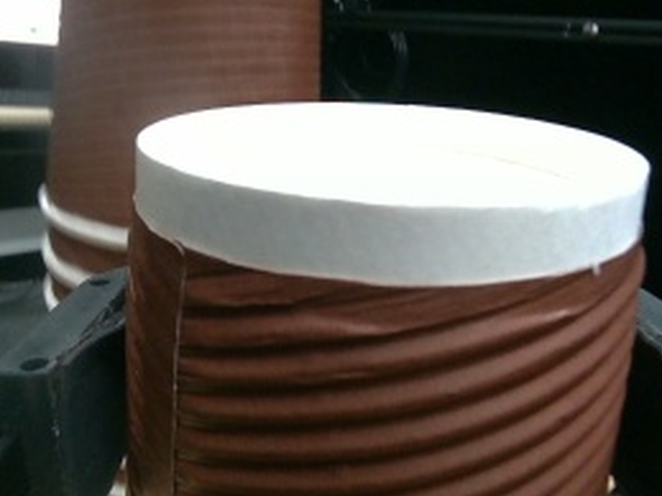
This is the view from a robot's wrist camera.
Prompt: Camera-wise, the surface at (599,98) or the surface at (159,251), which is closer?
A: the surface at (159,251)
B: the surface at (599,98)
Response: A

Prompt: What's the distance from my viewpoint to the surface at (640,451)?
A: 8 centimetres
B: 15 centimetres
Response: A

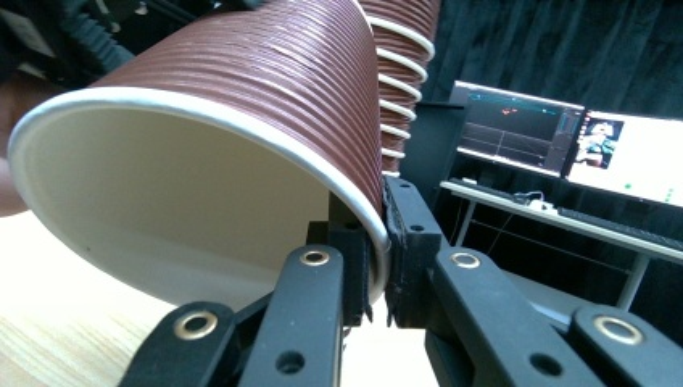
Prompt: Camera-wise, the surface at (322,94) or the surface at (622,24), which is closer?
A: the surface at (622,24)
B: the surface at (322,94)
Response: B

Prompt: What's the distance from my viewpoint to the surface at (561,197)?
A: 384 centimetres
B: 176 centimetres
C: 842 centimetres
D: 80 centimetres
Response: B

